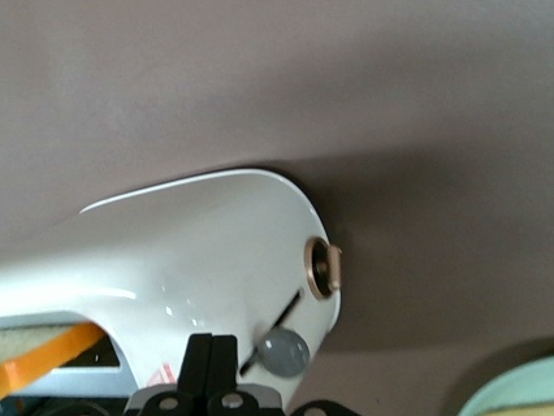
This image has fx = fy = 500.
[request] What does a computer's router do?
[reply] A router passes data between networks, such as between a home network and the internet.
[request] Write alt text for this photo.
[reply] A glossy white rounded appliance with a bronze-coloured knob and a grey round knob sits on a plain brownish-grey surface.
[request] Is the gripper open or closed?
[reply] It's hard to tell
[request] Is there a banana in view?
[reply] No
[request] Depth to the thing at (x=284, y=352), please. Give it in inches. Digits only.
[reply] 8.6
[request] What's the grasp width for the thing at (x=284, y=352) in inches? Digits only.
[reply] 0.9
